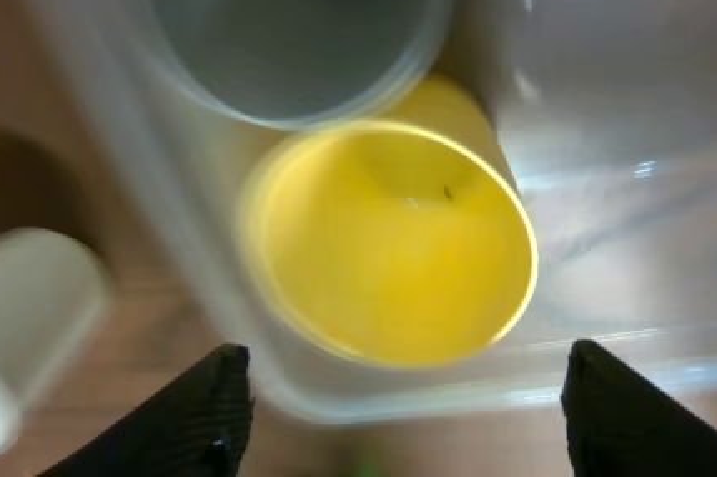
Before grasping the container at (687, 60), should you move the gripper right? Answer yes or no. yes
Check whether the end effector's approach axis comes within 2 cm of the yellow cup. Answer yes or no. no
Which direction, up or down in its own view, must the hand go to point right at the container at (687, 60)? up
How deep is the yellow cup relative to the fingertips, in the gripper's pointing direction? Report lengths in centimeters. 10.4 cm
Along the approach vector, what's the offset from the TCP to the container at (687, 60)? Report lengths in centimeters. 11.8 cm
